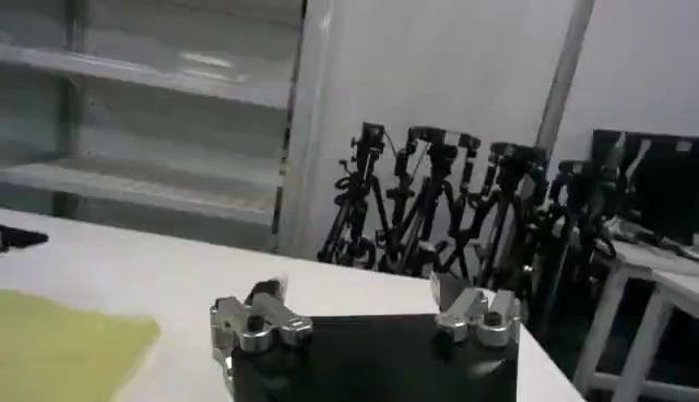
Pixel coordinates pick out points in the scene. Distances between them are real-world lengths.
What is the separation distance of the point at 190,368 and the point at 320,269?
1.040 feet

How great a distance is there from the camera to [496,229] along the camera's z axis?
50.66 inches

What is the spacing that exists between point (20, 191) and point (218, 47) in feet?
2.906

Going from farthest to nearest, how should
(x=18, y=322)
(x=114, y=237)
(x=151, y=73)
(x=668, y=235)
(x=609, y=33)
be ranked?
(x=609, y=33) > (x=668, y=235) > (x=151, y=73) > (x=114, y=237) > (x=18, y=322)

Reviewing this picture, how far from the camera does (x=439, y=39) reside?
1573 mm

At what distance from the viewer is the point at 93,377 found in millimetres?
336

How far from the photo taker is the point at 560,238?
4.313ft

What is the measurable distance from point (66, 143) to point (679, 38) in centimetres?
264.2

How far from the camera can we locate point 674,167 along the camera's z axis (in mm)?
1255

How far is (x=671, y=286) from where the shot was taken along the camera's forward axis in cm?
102.3

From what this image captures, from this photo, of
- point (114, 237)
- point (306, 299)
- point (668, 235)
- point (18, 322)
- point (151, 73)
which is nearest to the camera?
point (18, 322)

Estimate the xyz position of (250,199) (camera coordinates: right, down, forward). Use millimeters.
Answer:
(-363, -30, 1273)

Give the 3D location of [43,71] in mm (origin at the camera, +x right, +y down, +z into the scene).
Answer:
(-1102, -483, 1269)

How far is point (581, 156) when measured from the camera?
1.718m

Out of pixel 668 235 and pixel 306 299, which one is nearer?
pixel 306 299

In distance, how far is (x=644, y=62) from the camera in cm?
161.9

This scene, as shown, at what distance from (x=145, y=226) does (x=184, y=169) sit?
287 millimetres

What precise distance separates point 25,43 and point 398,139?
1394mm

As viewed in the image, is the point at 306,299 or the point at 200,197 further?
the point at 200,197

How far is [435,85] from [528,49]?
438 mm

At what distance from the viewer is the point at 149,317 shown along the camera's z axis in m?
0.437

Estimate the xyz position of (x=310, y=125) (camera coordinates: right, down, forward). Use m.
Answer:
(-0.191, -0.366, 1.602)
